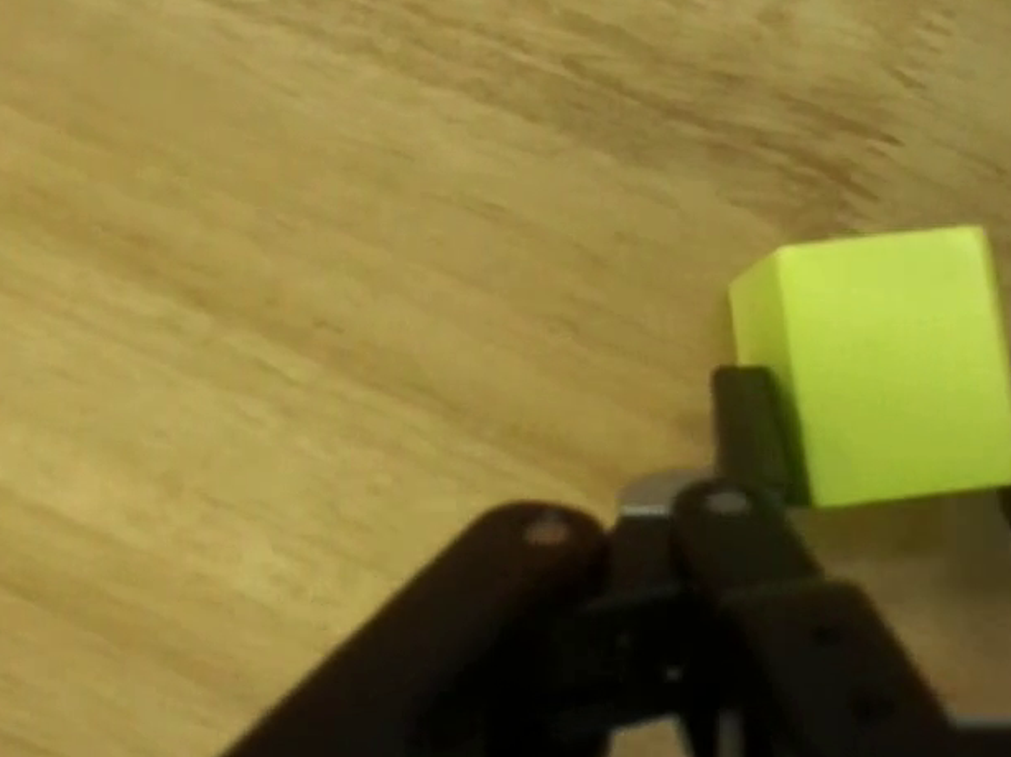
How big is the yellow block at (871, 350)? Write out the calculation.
Real size ~ 3.3 cm
Edge pixels: (856, 237), (892, 498)
Apparent size = sqrt((892 - 856)**2 + (498 - 237)**2) = 263 px
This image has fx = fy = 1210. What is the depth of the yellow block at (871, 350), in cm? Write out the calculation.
Depth = focal length * real size / apparent size = 1210 * 3.3 / 263 = 15.2 cm
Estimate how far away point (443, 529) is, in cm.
18.0
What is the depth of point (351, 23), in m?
0.190
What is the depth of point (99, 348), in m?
0.184
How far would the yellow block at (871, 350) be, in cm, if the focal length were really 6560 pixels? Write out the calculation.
Depth = focal length * real size / apparent size = 6560 * 3.3 / 263 = 82.3 cm
